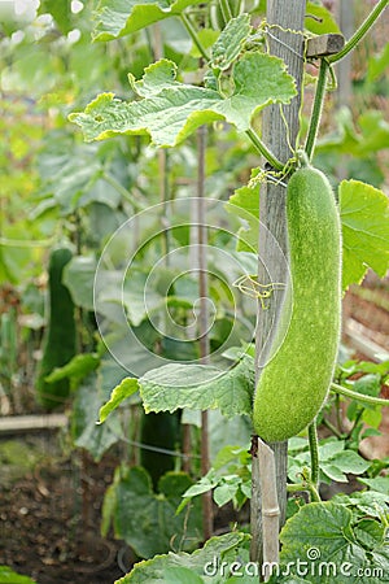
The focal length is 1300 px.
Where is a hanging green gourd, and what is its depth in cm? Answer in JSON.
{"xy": [310, 313], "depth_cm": 126.7}
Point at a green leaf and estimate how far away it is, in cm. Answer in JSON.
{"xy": [188, 103], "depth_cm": 121.4}
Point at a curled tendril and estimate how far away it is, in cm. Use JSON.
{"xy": [257, 288], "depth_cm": 141.6}
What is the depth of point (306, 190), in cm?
127.3
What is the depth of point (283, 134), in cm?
134.0
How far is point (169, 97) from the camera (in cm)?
121.6
